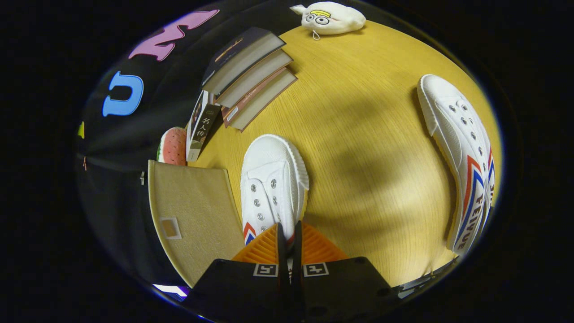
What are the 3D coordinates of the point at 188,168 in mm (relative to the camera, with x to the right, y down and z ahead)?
(-195, 2, 229)

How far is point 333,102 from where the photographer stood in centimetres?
18.9

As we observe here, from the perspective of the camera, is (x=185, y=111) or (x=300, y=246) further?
(x=185, y=111)

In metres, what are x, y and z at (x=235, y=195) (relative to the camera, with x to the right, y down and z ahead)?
(-0.120, 0.068, 0.290)

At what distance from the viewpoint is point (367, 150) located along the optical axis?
15.9 cm

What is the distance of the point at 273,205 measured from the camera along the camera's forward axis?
14.1cm

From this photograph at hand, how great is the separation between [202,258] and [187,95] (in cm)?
81.0

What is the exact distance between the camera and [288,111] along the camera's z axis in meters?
0.236

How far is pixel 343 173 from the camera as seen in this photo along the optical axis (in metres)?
0.173

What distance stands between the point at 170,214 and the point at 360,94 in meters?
0.346

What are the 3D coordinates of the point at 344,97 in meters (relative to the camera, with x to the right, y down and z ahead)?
(0.075, -0.116, 0.180)

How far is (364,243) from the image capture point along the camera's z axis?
14.3 cm

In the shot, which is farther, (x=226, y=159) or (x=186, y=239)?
(x=226, y=159)

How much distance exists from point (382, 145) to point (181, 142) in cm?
69.8

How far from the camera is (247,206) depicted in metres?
0.165

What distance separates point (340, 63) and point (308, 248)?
0.301 metres

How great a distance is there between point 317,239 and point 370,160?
0.381ft

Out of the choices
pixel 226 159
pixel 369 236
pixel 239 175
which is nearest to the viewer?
pixel 369 236

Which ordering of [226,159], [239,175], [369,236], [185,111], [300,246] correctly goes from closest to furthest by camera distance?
1. [300,246]
2. [369,236]
3. [239,175]
4. [226,159]
5. [185,111]

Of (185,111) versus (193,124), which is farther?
(185,111)

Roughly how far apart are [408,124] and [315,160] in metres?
0.137

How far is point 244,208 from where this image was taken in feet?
0.559

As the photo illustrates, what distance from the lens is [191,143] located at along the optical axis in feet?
1.174
